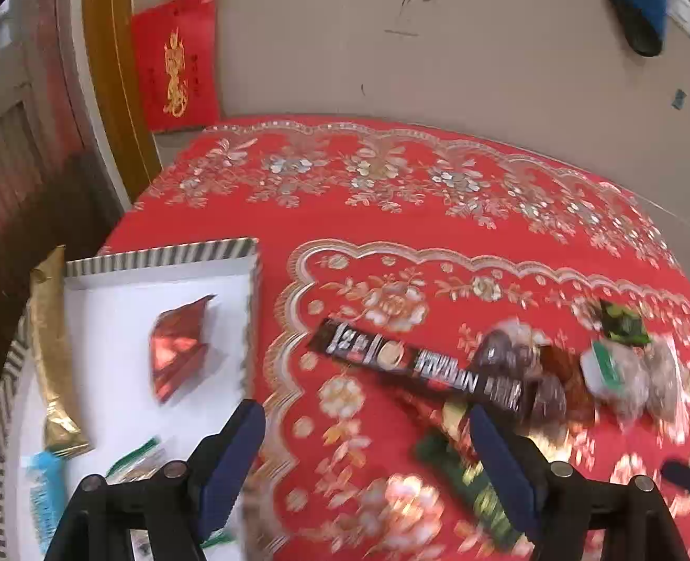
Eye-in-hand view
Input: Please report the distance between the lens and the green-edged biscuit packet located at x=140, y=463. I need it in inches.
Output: 5.2
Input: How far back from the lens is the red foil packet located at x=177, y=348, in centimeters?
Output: 17.1
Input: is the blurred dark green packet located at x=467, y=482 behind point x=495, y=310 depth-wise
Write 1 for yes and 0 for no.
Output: 0
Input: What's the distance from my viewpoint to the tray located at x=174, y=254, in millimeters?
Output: 223
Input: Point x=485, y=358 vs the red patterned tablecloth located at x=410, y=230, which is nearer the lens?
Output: point x=485, y=358
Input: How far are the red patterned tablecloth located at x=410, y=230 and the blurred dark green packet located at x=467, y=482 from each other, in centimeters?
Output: 22.1
